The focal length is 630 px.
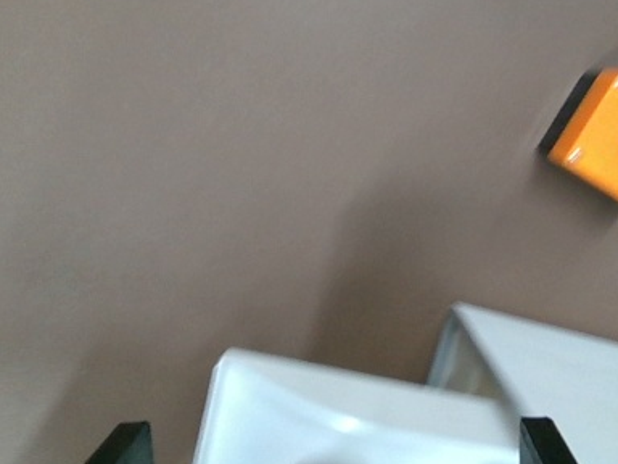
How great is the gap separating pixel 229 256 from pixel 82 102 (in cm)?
15.6

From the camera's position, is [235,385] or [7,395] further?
[7,395]

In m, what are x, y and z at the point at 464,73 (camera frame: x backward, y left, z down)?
(-0.452, -0.116, -0.119)

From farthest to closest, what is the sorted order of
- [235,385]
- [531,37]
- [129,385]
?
[129,385] → [531,37] → [235,385]

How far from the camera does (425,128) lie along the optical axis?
46.3 centimetres

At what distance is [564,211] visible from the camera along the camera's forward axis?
47.5 cm

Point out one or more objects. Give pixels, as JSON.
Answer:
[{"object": "drawer", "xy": [391, 435]}]

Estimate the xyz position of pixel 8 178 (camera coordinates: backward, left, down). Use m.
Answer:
(-0.484, 0.221, -0.041)

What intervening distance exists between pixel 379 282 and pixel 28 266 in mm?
270

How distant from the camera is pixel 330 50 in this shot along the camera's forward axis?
0.452 meters

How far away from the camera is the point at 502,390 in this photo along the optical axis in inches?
13.90

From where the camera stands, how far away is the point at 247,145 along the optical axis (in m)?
0.472

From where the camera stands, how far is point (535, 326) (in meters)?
0.486

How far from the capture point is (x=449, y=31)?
1.459 ft

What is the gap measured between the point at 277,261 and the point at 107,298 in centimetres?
13.5

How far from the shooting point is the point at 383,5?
1.451 ft

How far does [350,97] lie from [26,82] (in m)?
0.233

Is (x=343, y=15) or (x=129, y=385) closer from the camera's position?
(x=343, y=15)
